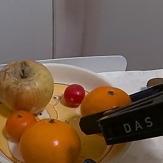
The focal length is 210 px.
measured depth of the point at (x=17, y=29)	45.2 in
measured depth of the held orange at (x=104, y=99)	8.2 in
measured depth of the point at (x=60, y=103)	11.9 in
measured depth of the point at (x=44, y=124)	7.6 in
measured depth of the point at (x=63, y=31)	49.8 in
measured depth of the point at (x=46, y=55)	51.8 in
